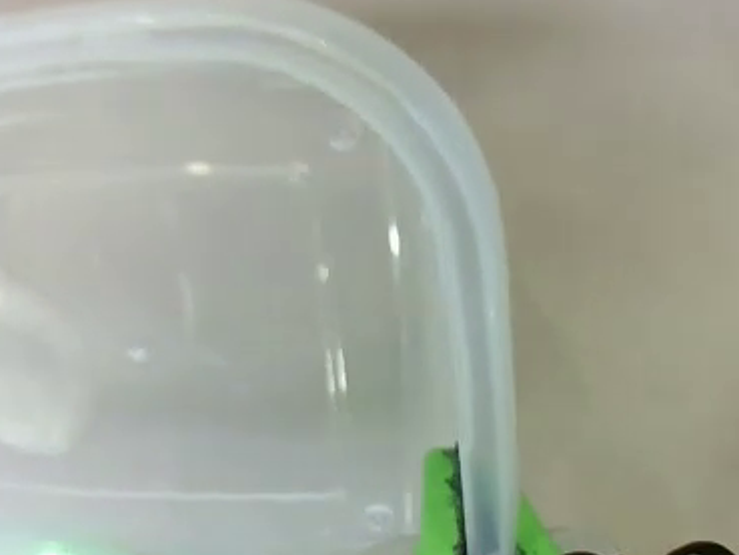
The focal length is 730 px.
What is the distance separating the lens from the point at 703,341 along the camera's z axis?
222 mm

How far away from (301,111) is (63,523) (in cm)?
19.9

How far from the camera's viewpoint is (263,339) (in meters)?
0.23

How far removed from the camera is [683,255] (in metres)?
0.21

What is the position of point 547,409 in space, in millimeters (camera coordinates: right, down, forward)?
(60, 45, 239)

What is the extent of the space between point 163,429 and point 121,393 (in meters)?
0.02

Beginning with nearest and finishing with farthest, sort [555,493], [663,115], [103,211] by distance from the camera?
1. [663,115]
2. [103,211]
3. [555,493]

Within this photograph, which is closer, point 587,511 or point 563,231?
point 563,231

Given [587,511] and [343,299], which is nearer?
[343,299]

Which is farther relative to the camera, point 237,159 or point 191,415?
point 191,415

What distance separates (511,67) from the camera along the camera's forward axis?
0.651 ft

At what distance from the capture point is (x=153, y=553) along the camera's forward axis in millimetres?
269

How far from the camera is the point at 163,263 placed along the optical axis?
0.23 metres

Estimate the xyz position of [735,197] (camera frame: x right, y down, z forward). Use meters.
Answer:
(0.111, -0.026, 0.202)

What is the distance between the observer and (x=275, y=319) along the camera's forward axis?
0.23m

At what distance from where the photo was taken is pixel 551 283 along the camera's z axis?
0.22m

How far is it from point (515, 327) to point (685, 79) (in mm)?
94

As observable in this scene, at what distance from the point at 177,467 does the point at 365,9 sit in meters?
0.17

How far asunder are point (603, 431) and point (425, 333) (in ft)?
0.25

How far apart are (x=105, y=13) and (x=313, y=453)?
0.517 ft

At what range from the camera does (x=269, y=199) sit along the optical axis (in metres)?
0.21

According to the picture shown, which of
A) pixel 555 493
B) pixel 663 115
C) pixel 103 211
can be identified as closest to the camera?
pixel 663 115

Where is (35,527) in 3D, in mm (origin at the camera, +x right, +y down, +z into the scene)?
(-147, 104, 279)
